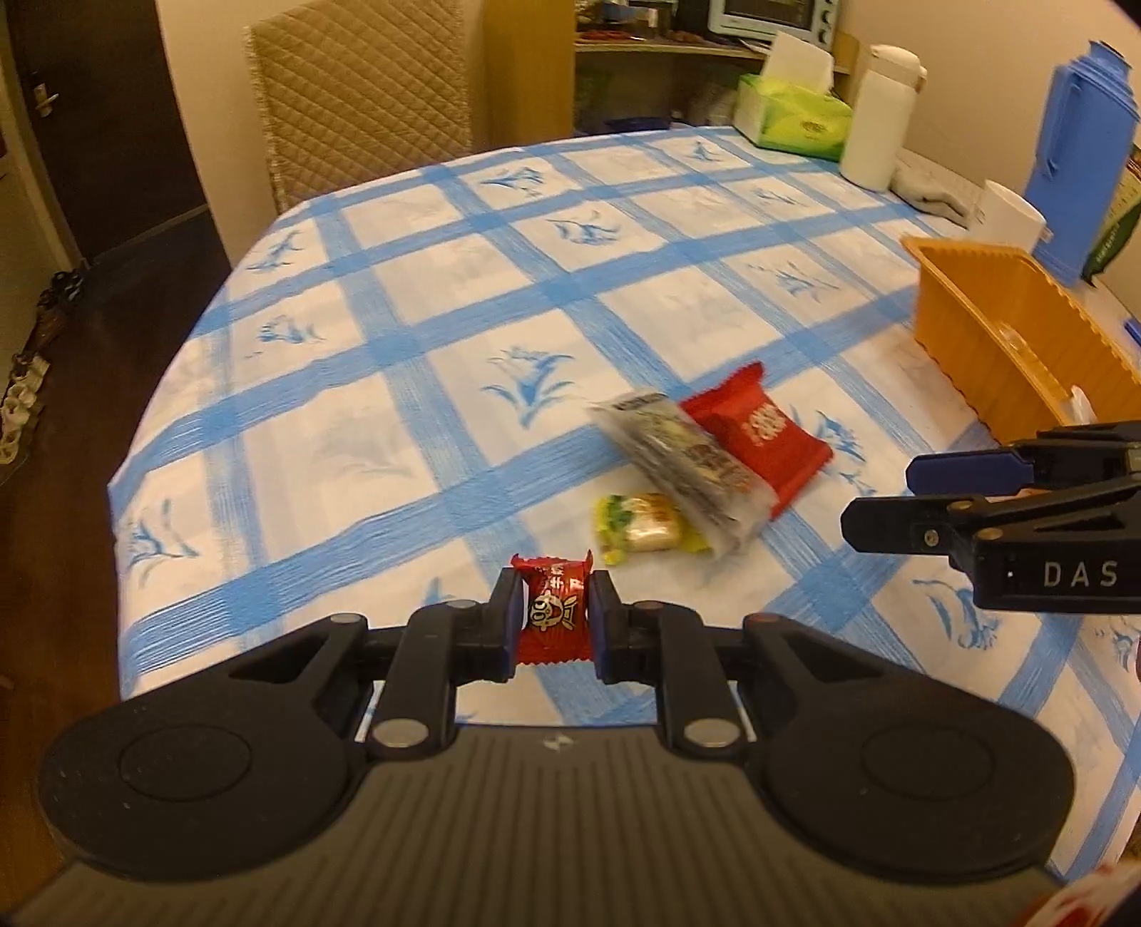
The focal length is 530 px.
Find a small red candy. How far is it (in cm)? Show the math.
Pixel: (551, 607)
Edge pixels: (551, 557), (557, 662)
Size in pixels = √((557 - 551)² + (662 - 557)²) = 105 px
Actual size ≈ 3.0 cm
Distance = focal length × actual size / size in pixels = 530 × 3.0 / 105 = 15.1 cm
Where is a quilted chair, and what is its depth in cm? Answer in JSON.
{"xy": [364, 93], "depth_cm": 82.0}
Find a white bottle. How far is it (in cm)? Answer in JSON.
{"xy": [878, 115], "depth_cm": 42.9}
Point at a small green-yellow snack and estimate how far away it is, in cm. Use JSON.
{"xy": [639, 528], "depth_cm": 21.6}
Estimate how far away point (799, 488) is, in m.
0.231
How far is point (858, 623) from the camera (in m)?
0.196
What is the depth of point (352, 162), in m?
0.903
